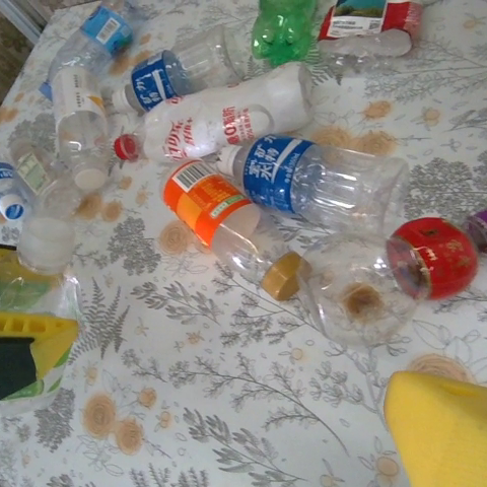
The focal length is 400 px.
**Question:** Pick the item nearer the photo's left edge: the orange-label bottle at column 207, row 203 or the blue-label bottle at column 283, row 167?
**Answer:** The orange-label bottle.

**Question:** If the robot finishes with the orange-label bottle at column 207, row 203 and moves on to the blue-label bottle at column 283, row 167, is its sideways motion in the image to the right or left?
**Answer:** Right.

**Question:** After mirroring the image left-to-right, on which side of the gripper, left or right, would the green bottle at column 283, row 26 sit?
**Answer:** Left.

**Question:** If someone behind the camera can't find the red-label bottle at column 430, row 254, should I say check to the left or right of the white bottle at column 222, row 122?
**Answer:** Right.

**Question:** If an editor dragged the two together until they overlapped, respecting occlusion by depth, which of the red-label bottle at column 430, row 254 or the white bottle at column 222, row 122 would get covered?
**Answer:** The white bottle.

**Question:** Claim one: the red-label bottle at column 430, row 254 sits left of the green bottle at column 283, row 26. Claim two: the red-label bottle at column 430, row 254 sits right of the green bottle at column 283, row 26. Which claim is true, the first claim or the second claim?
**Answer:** The second claim.

